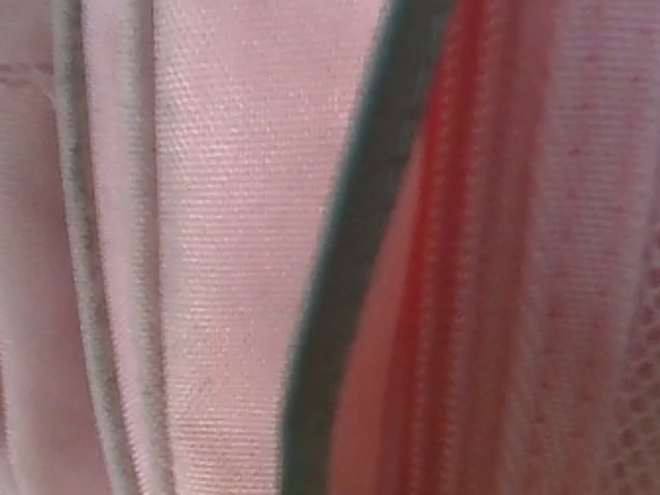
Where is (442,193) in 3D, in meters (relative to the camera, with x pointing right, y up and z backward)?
(0.013, 0.006, -0.085)

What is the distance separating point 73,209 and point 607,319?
3.73 inches

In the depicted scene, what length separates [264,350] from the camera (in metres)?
0.11

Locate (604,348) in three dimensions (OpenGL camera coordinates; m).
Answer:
(0.029, -0.011, -0.081)

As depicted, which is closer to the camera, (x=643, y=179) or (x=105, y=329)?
(x=643, y=179)

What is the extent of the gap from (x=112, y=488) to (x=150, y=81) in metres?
0.07

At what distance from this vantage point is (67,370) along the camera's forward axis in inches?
5.53

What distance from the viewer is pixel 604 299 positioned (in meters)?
0.08

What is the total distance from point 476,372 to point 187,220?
48mm

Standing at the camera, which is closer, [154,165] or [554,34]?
[554,34]

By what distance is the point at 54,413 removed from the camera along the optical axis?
0.14m

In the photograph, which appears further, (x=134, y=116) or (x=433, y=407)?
(x=134, y=116)

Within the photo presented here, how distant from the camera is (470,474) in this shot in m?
0.09

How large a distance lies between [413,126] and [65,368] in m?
0.09

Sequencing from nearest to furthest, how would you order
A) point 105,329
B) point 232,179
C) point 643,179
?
point 643,179
point 232,179
point 105,329

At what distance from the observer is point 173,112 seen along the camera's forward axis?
11.0cm

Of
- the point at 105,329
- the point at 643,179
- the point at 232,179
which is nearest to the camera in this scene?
the point at 643,179

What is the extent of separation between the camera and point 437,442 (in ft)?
0.29

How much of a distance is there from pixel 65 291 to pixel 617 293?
100mm

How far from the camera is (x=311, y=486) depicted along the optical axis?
76mm

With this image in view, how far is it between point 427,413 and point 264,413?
2.9 cm

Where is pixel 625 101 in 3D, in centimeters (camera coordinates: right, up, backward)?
(3.0, 1.5, -7.8)

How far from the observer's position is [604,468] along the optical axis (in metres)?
0.08
